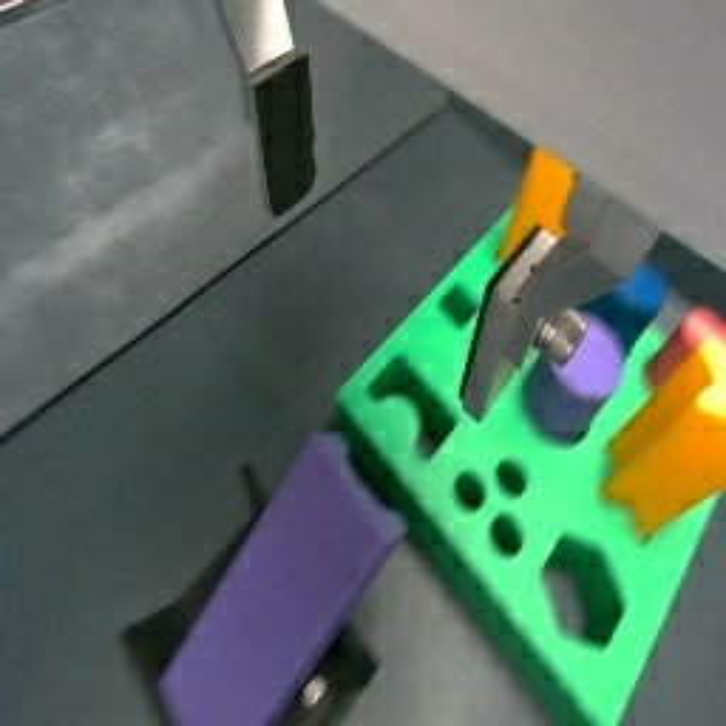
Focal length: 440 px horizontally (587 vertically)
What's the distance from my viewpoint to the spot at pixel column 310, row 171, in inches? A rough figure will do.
6 in
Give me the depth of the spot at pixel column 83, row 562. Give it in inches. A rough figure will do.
12 in
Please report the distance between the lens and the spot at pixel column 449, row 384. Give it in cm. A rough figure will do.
34 cm
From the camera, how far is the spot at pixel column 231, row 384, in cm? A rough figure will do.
38 cm
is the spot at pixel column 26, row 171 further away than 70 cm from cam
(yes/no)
No
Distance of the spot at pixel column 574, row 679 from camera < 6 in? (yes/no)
No
